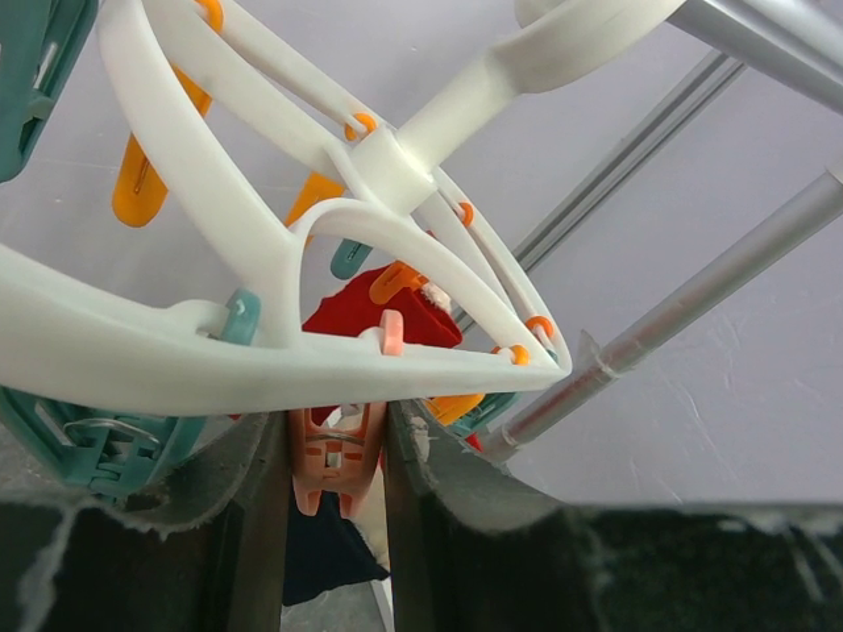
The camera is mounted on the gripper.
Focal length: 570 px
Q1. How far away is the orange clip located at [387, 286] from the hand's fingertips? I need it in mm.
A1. ~181 mm

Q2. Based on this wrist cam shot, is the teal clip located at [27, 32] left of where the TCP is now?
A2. yep

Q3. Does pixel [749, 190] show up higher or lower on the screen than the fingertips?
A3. higher

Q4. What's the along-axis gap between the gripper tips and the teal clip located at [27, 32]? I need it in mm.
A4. ~55 mm

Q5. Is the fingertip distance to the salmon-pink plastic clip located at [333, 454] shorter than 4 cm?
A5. yep

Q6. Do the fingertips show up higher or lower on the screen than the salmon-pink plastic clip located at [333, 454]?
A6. higher

